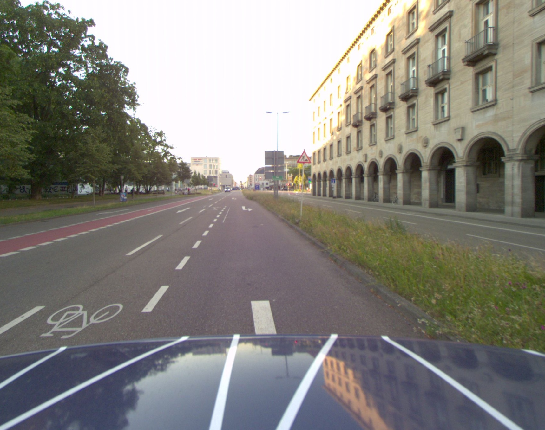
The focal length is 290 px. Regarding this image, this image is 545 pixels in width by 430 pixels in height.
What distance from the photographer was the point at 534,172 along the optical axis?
65.0 ft

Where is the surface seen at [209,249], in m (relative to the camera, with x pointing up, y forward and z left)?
(-0.93, 7.79, 1.76)

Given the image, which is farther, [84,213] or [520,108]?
[84,213]

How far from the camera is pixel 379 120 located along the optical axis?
31.4m

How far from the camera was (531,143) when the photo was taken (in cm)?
1638

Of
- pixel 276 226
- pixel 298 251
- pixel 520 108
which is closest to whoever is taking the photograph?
pixel 298 251

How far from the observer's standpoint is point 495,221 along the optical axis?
16318mm

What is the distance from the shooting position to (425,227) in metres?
13.6

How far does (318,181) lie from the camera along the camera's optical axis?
56285 millimetres

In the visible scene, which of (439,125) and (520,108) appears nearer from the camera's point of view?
(520,108)

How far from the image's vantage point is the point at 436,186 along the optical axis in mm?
24026

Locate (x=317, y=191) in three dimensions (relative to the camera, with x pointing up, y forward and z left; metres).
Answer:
(4.71, 56.56, -8.07)

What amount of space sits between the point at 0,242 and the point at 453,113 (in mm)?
25964

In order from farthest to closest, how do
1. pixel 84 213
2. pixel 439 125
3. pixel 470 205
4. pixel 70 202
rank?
1. pixel 70 202
2. pixel 439 125
3. pixel 470 205
4. pixel 84 213

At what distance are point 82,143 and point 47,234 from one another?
53.9 ft

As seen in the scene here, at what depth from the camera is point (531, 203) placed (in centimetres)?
1689

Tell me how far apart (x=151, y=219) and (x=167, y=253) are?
29.6 feet

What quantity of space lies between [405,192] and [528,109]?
1207 cm

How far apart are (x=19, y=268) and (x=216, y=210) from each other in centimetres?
1516

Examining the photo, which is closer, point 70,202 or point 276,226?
point 276,226

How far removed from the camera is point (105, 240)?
356 inches

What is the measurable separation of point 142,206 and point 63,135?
908 cm

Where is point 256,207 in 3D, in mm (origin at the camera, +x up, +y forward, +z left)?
(676, 23190, 1480)
